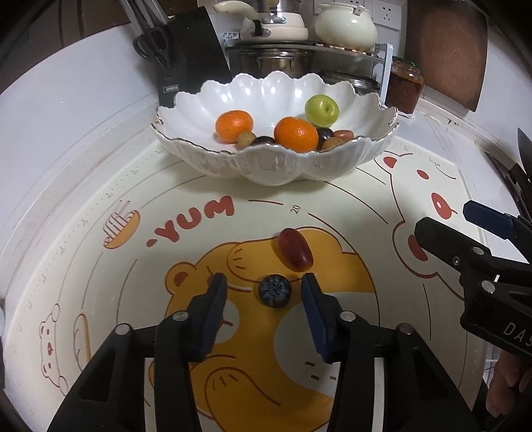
the dark round fruit near (274,288) how wide
Report lengths in cm. Answer in a sentence. It's about 2.0cm across.
Guess how far the green apple near (322,111) is from the lens. Report lengths in cm. Answer in a sentence. The green apple near (322,111) sits about 23.2cm away.
In three-dimensional space, how far apart are the red date near (294,248) and the dark blueberry near (265,137), in cm? Tell me briefly. approx 12.3cm
